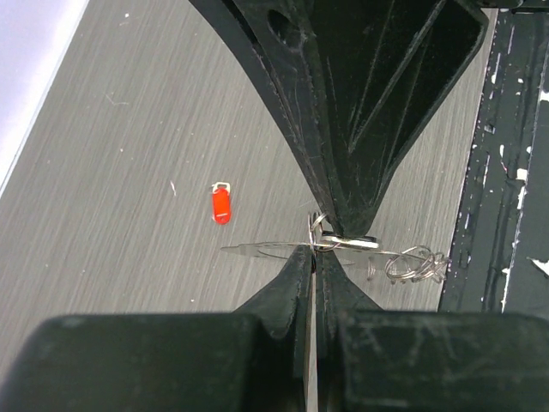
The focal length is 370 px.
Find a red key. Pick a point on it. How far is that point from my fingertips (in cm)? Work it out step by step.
Where the fingertips would meet: at (311, 252), depth ≈ 14.9 cm
Red key: at (220, 188), depth ≈ 49.7 cm
Ahead = object depth - fingertip depth = 49.7 - 14.9 = 34.8 cm
Right of the fingertips ≈ -12.8 cm
Down from the fingertips ≈ -4.4 cm
Distance = √(ahead² + right² + down²) = √(34.8² + (-12.8)² + (-4.4)²) = 37.3 cm
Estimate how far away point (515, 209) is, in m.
0.389
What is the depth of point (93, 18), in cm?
66.8
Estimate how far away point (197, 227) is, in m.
0.492
